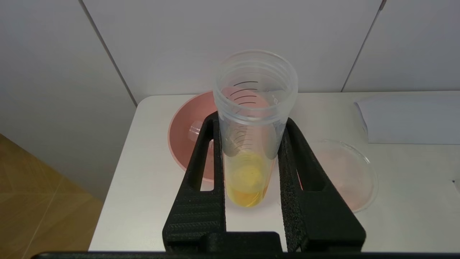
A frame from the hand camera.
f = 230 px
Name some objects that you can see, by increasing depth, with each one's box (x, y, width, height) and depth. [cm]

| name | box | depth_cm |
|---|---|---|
| clear petri dish | [310, 139, 68, 74] | 31.9 |
| pink bowl | [168, 91, 49, 91] | 34.9 |
| white paper sheet | [355, 92, 105, 52] | 37.9 |

